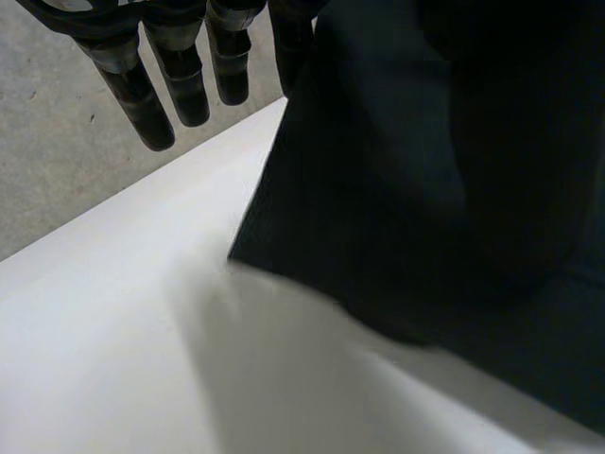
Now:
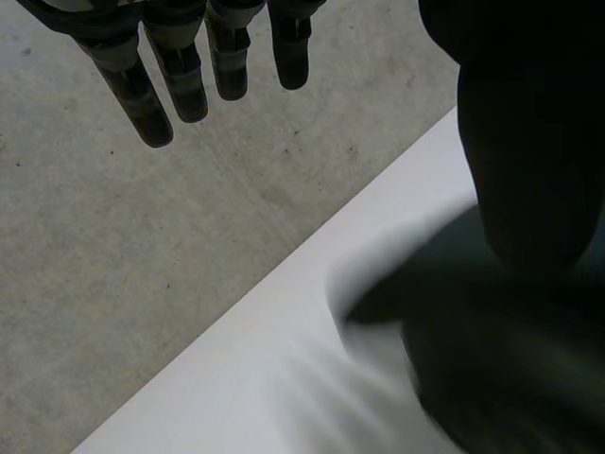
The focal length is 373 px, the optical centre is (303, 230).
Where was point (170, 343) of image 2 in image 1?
[88, 189]
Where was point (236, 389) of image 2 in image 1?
[166, 227]
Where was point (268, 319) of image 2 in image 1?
[215, 167]
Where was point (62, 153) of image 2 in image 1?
out of view
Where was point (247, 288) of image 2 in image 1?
[191, 144]
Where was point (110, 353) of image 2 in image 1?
[4, 184]
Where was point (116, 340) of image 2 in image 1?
[15, 170]
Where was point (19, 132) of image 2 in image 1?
out of view
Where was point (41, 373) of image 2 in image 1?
out of view
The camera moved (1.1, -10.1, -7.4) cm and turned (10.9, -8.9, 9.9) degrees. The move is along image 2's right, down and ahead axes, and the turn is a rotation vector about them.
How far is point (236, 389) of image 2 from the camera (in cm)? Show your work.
Same point in image 1: (166, 227)
Lens distortion: small
Without the rotation = (166, 227) rotated by (-10.9, 8.9, -9.9) degrees = (234, 315)
Parallax in y = 315 − 389 = -74 px
Pixels from centre = 315 − 230 = 85 px
Depth = (focal length × move down − pixels from centre × move ahead) / parallax = (373 × (-10.1) − 85 × (-7.4)) / (-74) = (-3767.3 − (-629)) / (-74) = -3138.3 / (-74) = 42.4 cm
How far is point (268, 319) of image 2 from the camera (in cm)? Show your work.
Same point in image 1: (215, 167)
Lens distortion: small
Without the rotation = (215, 167) rotated by (-10.9, 8.9, -9.9) degrees = (272, 250)
Parallax in y = 250 − 319 = -69 px
Pixels from centre = 250 − 230 = 20 px
Depth = (focal length × move down − pixels from centre × move ahead) / parallax = (373 × (-10.1) − 20 × (-7.4)) / (-69) = (-3767.3 − (-148)) / (-69) = -3619.3 / (-69) = 52.5 cm
